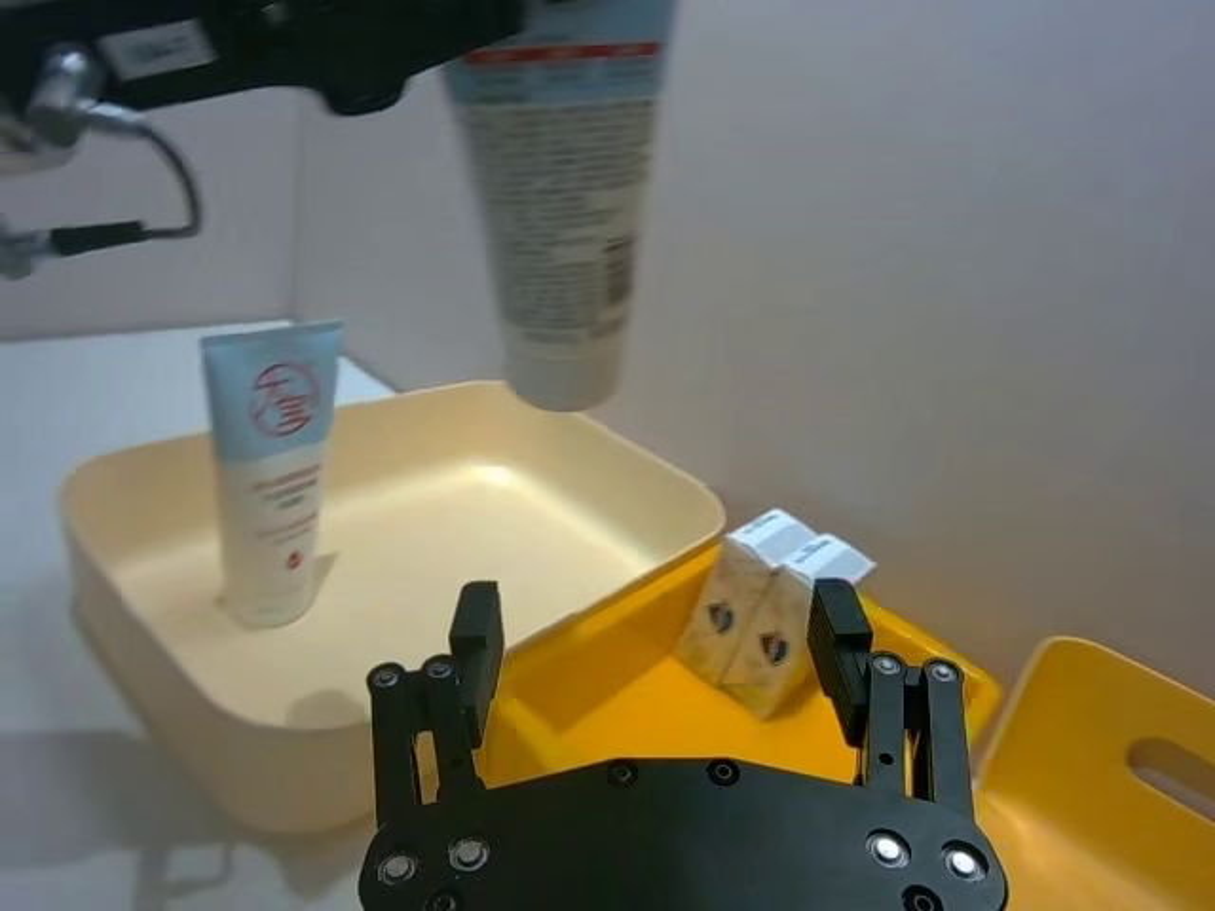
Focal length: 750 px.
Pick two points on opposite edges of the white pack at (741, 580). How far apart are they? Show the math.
Real span ≈ 11.4 cm
Endpoints: (687, 665), (785, 512)
Apparent span = √((785 − 687)² + (665 − 512)²) = 182 px
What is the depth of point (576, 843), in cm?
10.9
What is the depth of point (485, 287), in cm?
63.8
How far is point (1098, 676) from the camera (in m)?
0.388
